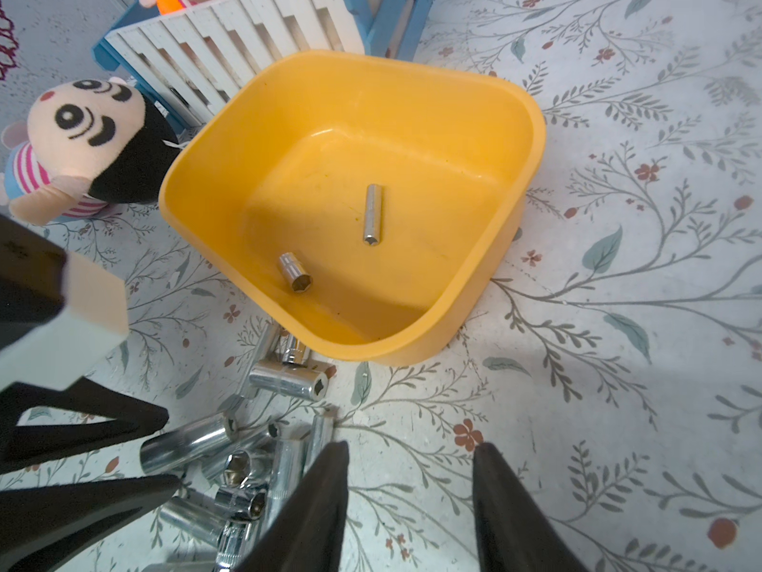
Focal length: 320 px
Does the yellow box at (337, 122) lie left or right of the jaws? left
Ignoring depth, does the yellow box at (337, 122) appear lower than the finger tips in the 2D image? no
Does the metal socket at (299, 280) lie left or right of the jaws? left
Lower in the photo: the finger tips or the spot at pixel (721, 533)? the spot at pixel (721, 533)
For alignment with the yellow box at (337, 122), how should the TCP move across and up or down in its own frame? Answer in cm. 6.6 centimetres to the left and 7.8 centimetres up
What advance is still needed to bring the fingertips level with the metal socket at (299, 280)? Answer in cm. 14.0 centimetres
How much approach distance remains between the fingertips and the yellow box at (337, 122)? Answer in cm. 25.8 centimetres
